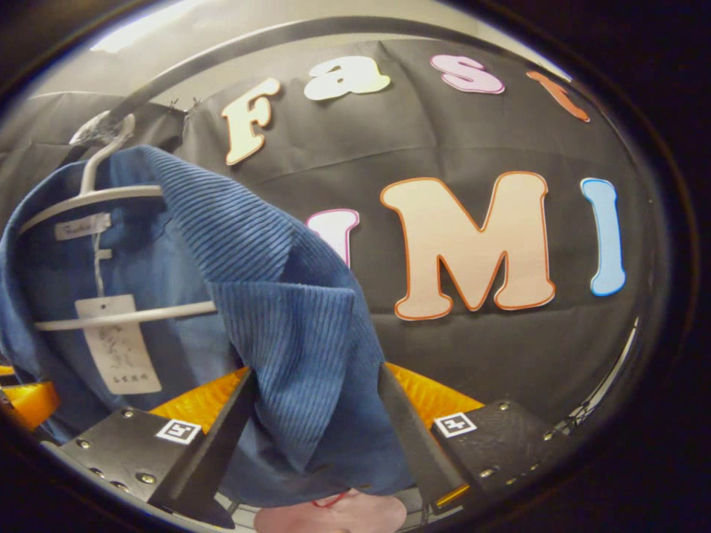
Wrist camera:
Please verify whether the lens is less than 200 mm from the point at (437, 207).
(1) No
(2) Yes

(1) No

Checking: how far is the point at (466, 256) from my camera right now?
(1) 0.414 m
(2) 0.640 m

(1) 0.414 m

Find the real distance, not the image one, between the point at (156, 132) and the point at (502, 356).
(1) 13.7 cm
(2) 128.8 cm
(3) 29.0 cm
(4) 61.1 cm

(2) 128.8 cm

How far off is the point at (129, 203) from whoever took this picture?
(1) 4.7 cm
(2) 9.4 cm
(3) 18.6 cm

(2) 9.4 cm

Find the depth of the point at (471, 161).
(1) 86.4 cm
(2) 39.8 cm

(2) 39.8 cm

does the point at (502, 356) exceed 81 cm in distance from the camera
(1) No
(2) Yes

(1) No

